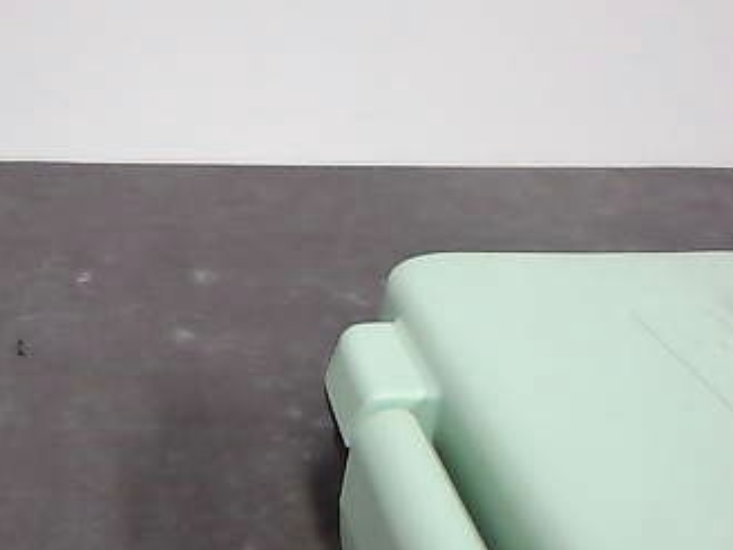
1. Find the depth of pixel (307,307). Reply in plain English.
The range from the camera to pixel (307,307) is 20.3 in.
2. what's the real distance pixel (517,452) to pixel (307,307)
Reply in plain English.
Between pixel (517,452) and pixel (307,307), the distance is 10.7 in.
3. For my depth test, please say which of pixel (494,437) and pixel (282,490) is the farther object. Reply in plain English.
Between pixel (494,437) and pixel (282,490), the one lying at greater depth is pixel (282,490).
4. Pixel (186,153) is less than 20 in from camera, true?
no
